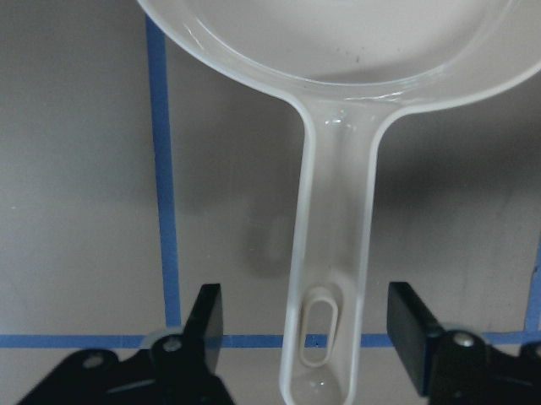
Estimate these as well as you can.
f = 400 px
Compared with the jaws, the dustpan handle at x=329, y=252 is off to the right.
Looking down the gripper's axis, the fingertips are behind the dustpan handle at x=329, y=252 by 1.7 centimeters.
